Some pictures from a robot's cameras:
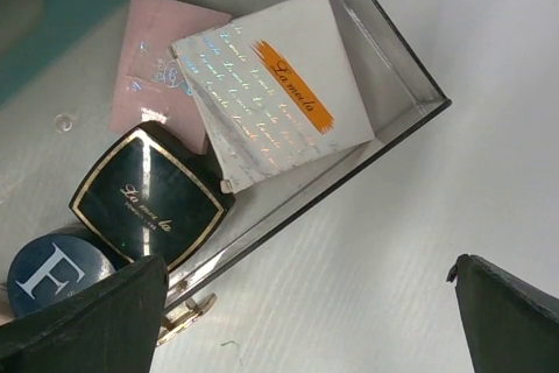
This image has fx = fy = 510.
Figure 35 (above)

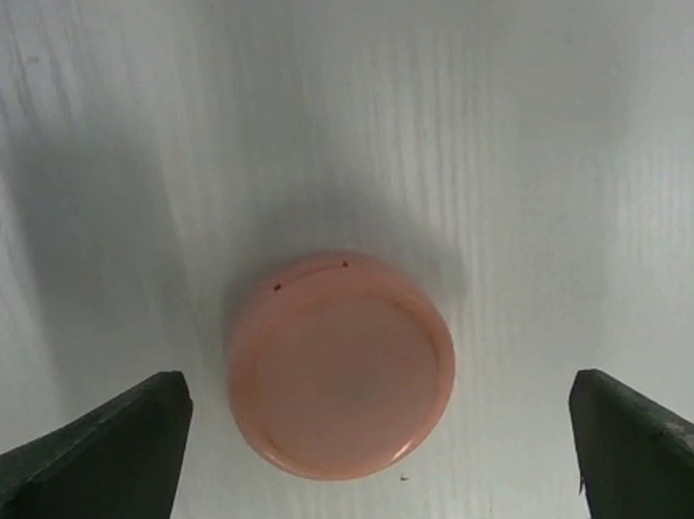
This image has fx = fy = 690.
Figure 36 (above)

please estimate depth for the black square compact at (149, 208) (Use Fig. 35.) 25.5 cm
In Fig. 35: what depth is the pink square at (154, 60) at 25.5 cm
